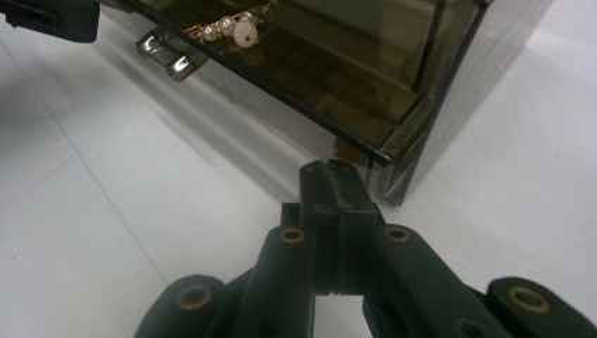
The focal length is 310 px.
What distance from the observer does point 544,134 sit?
0.151m

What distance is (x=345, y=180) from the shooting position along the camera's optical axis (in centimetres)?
8.9

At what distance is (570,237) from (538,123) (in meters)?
0.059

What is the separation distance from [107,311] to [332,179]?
12.5 centimetres

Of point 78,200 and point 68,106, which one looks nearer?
point 78,200

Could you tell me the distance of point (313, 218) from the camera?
7.5 centimetres

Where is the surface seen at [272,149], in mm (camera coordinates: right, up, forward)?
(-14, 10, 168)

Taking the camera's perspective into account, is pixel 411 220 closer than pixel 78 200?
Yes

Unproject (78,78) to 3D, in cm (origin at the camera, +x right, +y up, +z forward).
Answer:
(-15.8, 6.5, 21.9)

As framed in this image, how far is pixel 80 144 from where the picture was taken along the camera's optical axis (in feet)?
0.620

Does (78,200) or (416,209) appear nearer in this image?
(416,209)

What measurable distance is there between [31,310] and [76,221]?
44 mm

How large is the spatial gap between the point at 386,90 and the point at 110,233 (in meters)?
0.171

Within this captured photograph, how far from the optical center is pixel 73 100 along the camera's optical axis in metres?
0.208

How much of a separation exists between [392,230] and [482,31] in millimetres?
48

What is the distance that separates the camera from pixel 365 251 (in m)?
0.073

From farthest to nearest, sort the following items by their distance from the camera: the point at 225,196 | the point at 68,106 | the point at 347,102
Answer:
1. the point at 68,106
2. the point at 347,102
3. the point at 225,196

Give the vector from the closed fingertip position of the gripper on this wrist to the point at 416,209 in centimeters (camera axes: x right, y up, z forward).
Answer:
(4.6, -1.2, 2.9)

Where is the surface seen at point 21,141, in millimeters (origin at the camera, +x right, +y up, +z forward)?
(-179, 17, 197)

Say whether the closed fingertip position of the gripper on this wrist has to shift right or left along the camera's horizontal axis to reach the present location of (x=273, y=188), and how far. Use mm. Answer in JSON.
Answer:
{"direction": "left", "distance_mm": 21}

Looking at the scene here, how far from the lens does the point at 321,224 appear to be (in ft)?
0.245

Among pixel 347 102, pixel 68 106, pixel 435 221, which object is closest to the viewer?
pixel 435 221

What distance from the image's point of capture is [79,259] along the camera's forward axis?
15.2 centimetres

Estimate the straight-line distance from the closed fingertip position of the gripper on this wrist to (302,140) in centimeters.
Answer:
3.9

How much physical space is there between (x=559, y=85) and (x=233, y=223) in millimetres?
187

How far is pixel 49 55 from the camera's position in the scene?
0.773ft

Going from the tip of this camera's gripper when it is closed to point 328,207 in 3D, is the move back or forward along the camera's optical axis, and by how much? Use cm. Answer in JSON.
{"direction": "back", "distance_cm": 3.6}
